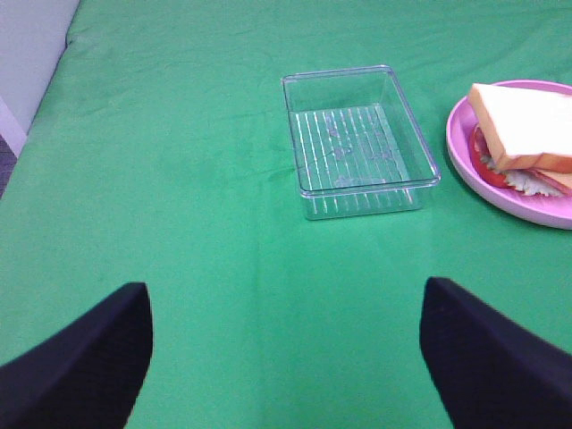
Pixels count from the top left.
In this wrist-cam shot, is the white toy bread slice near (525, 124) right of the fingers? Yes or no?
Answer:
yes
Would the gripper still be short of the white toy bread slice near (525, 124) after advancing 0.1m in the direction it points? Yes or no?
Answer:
yes
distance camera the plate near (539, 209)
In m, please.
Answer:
approx. 0.412m
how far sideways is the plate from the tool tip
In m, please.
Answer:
0.240m to the right
